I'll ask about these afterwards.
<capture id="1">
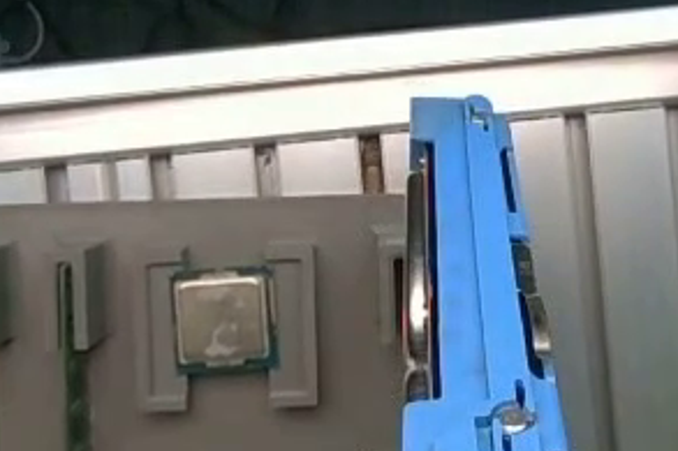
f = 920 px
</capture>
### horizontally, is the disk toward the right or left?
right

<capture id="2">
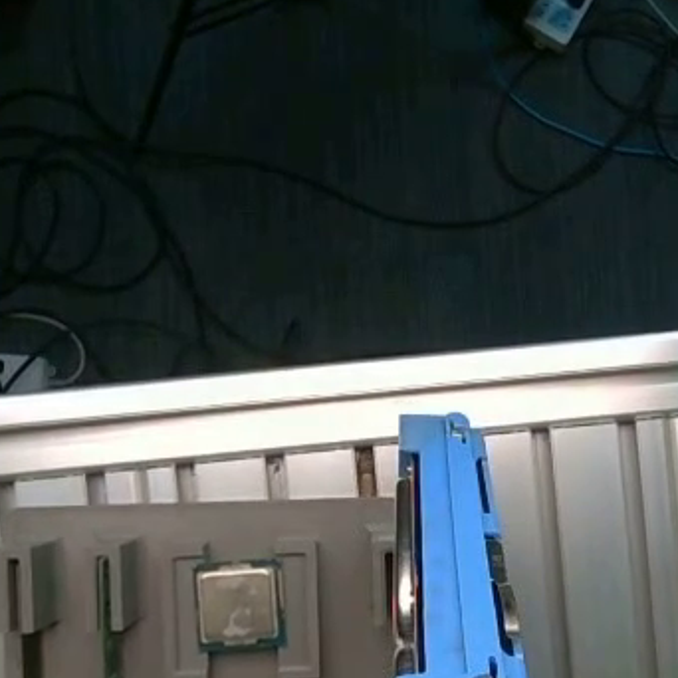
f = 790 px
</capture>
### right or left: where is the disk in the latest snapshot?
right

